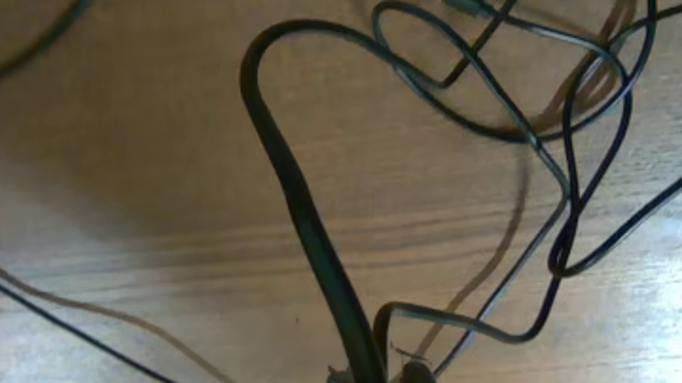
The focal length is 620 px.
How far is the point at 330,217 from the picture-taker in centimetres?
30.4

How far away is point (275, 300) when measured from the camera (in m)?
0.33

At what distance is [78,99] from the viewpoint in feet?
1.00

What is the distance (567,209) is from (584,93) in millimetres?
56

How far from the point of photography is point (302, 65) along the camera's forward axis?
0.28 metres

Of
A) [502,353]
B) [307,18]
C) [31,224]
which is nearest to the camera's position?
[307,18]

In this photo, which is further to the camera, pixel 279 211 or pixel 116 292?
pixel 116 292

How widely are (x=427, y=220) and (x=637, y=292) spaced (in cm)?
10.9

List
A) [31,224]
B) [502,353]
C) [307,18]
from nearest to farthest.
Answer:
[307,18] → [502,353] → [31,224]

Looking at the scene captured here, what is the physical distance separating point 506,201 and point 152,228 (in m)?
0.18

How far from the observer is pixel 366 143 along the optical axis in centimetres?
28.5

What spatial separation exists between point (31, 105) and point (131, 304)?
0.12m

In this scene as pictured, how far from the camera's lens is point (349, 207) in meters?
0.30

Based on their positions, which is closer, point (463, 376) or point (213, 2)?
point (213, 2)

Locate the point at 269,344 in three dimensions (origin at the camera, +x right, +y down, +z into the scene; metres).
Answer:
(-0.037, 0.082, 0.342)

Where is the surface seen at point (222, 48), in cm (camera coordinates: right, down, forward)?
(-5.2, -6.5, 28.0)

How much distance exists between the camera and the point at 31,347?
37.5cm

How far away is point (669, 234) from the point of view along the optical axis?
0.27 m

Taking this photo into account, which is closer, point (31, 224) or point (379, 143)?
point (379, 143)

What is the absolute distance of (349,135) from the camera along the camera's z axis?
0.28 meters

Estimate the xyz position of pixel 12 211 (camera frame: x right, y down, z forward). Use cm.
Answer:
(-17.1, 1.0, 33.8)

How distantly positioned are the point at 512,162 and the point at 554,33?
0.06 m

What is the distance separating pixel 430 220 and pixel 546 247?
0.06 meters
